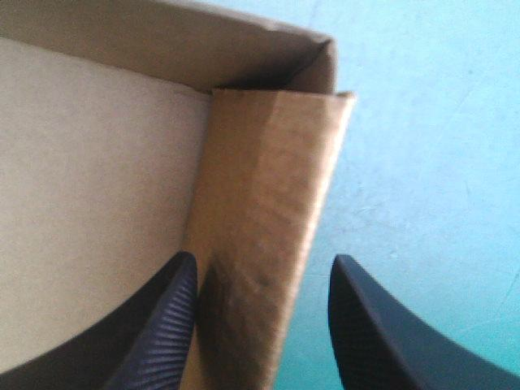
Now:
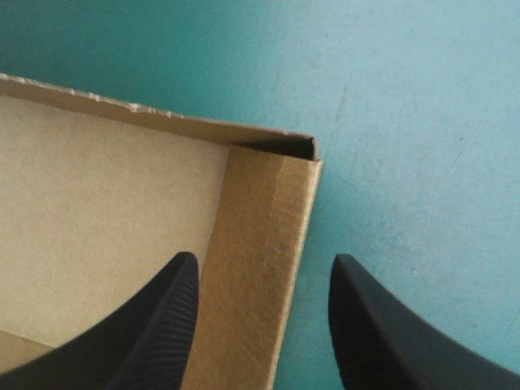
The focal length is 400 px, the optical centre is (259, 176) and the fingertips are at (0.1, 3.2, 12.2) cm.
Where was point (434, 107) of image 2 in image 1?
[442, 22]
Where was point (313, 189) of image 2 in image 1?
[331, 161]
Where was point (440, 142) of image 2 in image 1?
[444, 76]
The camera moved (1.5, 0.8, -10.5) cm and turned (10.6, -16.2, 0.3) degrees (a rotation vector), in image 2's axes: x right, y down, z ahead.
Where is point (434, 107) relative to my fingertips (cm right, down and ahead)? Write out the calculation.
In image 1: (442, 22)
Lens distortion: small
Corrected for the turn = (442, 22) rotated by (-10.6, 16.2, -0.3) degrees = (586, 80)
Disparity in x = 586 - 434 = 152 px
Pixels from centre = 586 - 259 = 327 px
Depth = (focal length * move right - pixels from centre * move ahead) / disparity = (400 * 1.5 - 327 * (-10.5)) / 152 = (600 - (-3433.5)) / 152 = 4033.5 / 152 = 26.5 cm
Right of the camera = (x - centre x) * depth / focal length = (434 - 259) * 26.5 / 400 = 11.6 cm
Down from the camera = (y - centre y) * depth / focal length = (107 - 176) * 26.5 / 400 = -4.6 cm
From the fingertips = (right, down, depth) - fingertips = (11.6, -4.6, 26.5) - (0.1, 3.2, 12.2) = (11.5, -7.8, 14.3) cm
Would closing now pinch that exact spot? no
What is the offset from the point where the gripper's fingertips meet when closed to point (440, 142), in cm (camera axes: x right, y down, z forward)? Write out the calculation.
In image 1: (444, 76)
Lens distortion: small
Corrected for the turn = (444, 76) rotated by (-10.6, 16.2, -0.3) degrees = (597, 139)
Disparity in x = 597 - 440 = 157 px
Pixels from centre = 597 - 259 = 338 px
Depth = (focal length * move right - pixels from centre * move ahead) / disparity = (400 * 1.5 - 338 * (-10.5)) / 157 = (600 - (-3549)) / 157 = 4149 / 157 = 26.4 cm
Right of the camera = (x - centre x) * depth / focal length = (440 - 259) * 26.4 / 400 = 11.9 cm
Down from the camera = (y - centre y) * depth / focal length = (142 - 176) * 26.4 / 400 = -2.2 cm
From the fingertips = (right, down, depth) - fingertips = (11.9, -2.2, 26.4) - (0.1, 3.2, 12.2) = (11.8, -5.4, 14.2) cm
Would closing now pinch that exact spot? no
